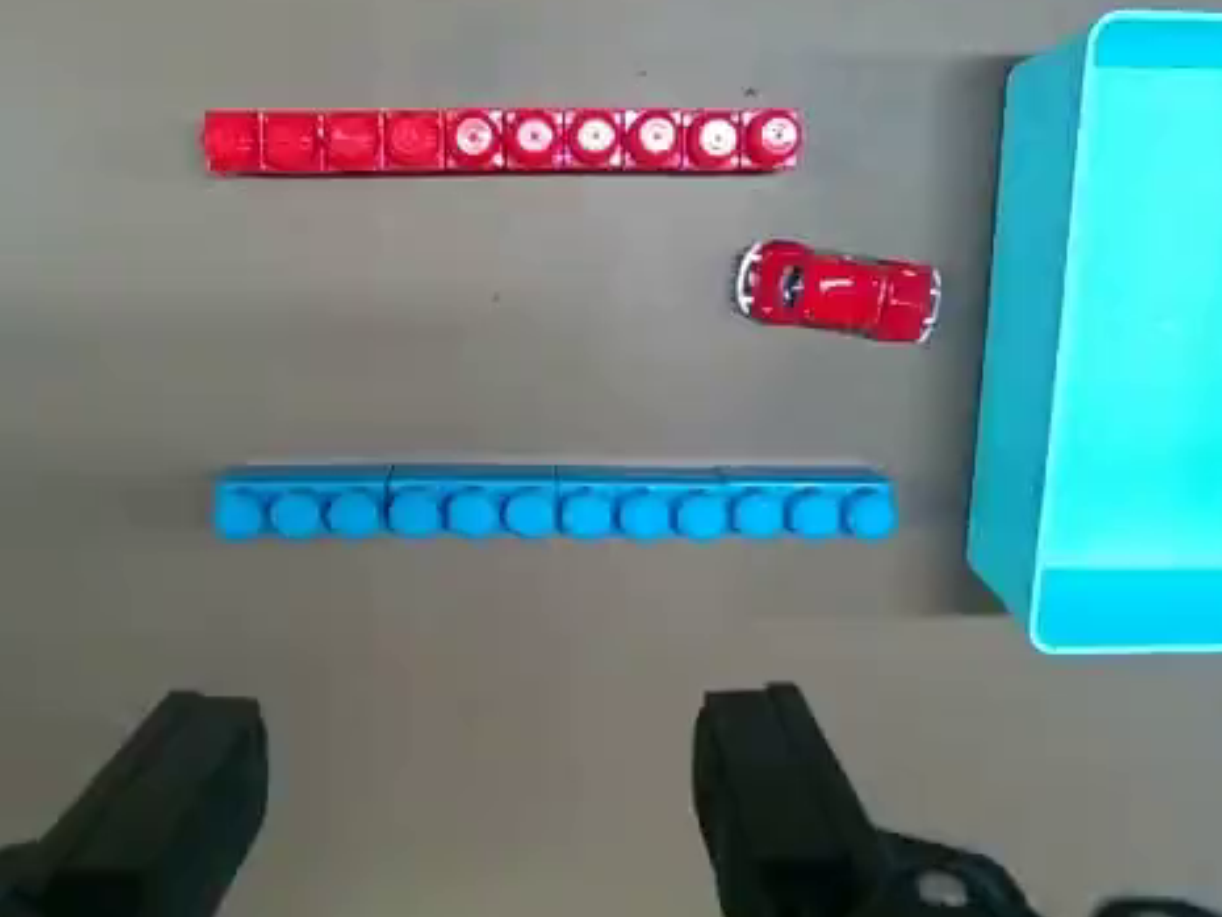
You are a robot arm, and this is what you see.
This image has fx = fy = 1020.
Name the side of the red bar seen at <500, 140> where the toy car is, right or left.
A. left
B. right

B

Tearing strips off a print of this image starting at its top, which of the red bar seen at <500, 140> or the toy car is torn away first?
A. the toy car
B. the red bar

B

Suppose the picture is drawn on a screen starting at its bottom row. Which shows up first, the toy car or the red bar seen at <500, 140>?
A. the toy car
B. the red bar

A

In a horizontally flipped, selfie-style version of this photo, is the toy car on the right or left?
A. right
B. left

B

